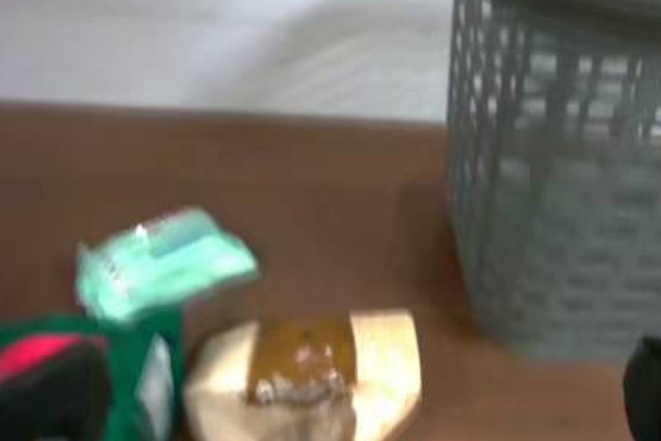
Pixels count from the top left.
Prompt: Is the separation between the green packet seen at column 177, row 257 and the tool tip below 760 millimetres?
Response: Yes

